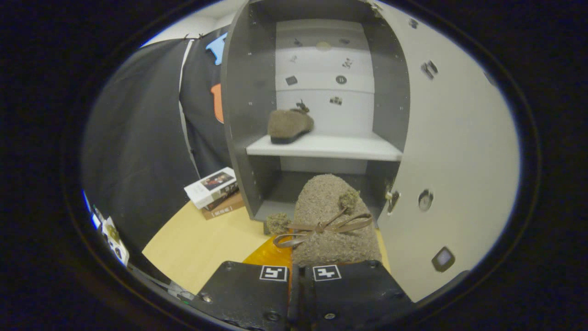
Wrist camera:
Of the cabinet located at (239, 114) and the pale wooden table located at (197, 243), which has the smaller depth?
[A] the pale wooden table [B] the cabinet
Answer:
B
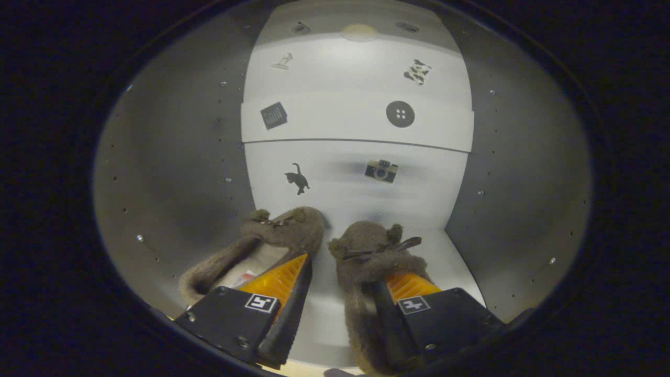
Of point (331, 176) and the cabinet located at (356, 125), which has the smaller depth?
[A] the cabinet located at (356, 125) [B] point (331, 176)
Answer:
A
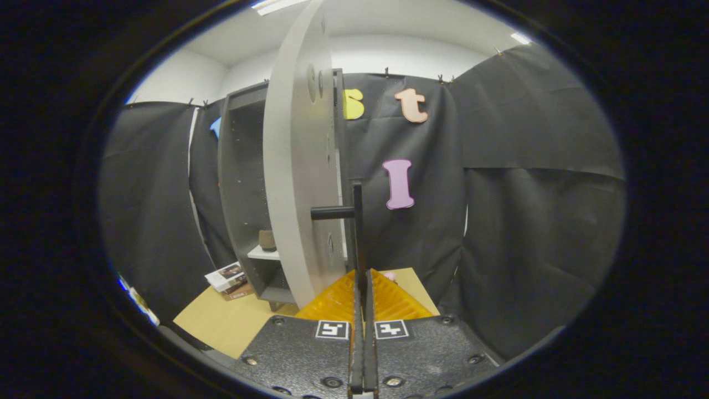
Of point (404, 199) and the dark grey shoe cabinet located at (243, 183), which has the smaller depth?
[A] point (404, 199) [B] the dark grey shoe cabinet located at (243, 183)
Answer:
B
